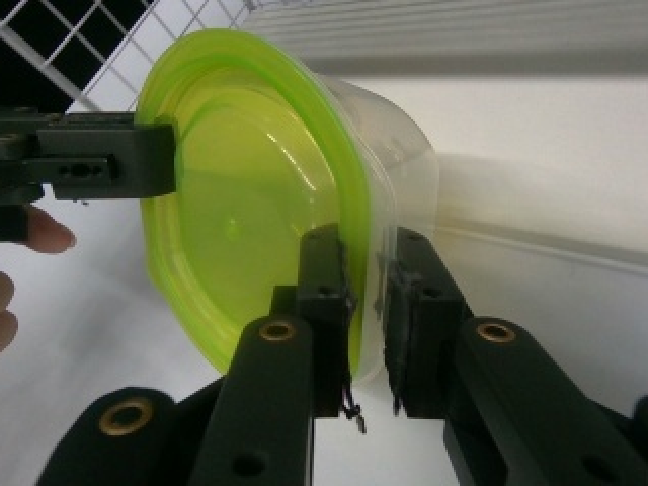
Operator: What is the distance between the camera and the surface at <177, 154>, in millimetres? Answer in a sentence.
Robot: In this image, the depth of the surface at <177, 154> is roughly 151 mm.
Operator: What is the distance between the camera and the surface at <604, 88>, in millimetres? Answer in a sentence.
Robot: In this image, the depth of the surface at <604, 88> is roughly 183 mm.
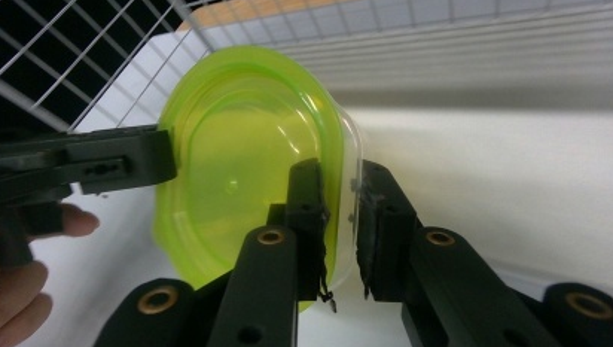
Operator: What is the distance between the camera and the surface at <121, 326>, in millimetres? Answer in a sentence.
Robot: In this image, the depth of the surface at <121, 326> is roughly 49 mm.
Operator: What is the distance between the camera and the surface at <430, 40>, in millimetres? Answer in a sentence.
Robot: In this image, the depth of the surface at <430, 40> is roughly 214 mm.
